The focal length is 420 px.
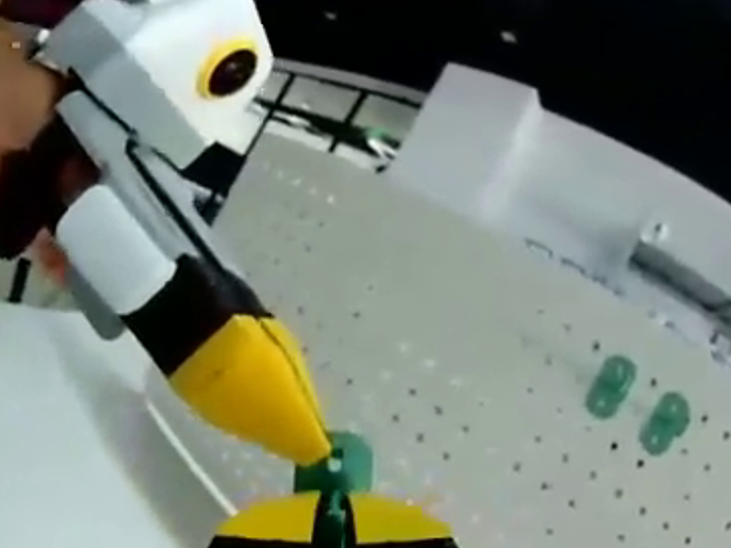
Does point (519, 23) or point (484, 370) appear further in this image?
point (519, 23)

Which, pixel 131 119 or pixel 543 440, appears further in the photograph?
pixel 543 440

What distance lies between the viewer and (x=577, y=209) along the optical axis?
250.7cm

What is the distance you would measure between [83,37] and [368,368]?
0.995 ft

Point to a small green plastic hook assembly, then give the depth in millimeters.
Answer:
(340,466), 119 millimeters

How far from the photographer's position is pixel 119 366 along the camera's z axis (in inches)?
20.18

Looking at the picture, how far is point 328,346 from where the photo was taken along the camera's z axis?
36.4 centimetres

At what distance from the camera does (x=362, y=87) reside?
3916 mm

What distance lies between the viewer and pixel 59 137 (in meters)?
0.105

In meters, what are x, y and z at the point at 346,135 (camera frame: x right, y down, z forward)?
(-0.169, -1.336, 3.956)

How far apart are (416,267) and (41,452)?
1.280 feet

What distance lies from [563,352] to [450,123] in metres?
2.789

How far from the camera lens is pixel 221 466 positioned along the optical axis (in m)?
0.396

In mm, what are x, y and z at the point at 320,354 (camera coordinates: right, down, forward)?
(-39, 70, 367)

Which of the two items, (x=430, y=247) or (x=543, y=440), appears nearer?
(x=543, y=440)

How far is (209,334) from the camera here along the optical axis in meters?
0.100

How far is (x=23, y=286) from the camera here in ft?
2.432

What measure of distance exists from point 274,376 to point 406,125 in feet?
12.599

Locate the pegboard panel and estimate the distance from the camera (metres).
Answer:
(486, 464), 0.284 metres
